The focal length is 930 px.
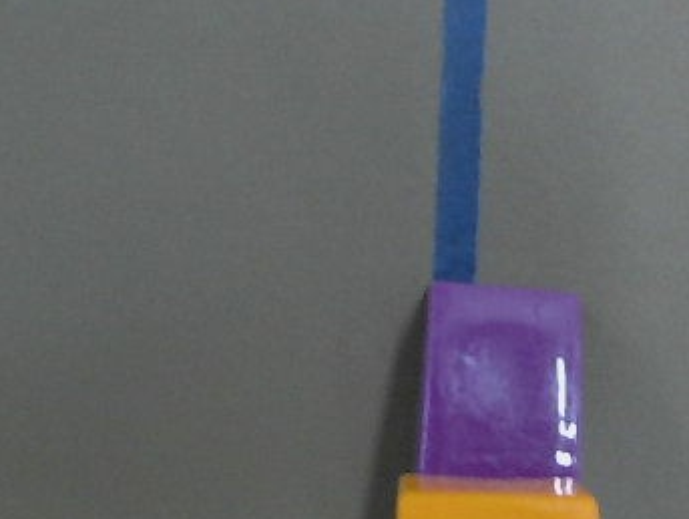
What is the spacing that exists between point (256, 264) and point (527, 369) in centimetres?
6.8

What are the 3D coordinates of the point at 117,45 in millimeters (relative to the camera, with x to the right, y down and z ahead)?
(-52, -49, 218)

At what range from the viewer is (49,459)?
216mm

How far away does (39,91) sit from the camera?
0.719ft

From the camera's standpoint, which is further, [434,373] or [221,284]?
[221,284]

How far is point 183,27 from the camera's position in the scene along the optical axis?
0.712 ft

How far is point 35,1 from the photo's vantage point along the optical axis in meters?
0.220

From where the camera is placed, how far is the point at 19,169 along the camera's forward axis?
0.718 ft

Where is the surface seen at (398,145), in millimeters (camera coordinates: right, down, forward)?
(12, -26, 213)

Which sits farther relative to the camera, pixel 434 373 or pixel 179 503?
pixel 179 503

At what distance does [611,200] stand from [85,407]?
0.128 m

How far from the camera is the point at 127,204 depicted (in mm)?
217

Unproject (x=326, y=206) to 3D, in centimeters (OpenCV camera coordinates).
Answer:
(-0.4, -1.2, 21.3)

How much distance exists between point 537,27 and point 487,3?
1.3cm

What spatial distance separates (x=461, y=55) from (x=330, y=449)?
9.5cm

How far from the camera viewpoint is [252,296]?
214 mm

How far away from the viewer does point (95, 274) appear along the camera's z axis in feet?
0.712

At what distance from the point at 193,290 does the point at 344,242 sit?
3.6 centimetres

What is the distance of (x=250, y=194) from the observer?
0.705 ft

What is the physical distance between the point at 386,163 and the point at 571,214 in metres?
0.044

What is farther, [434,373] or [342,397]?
[342,397]
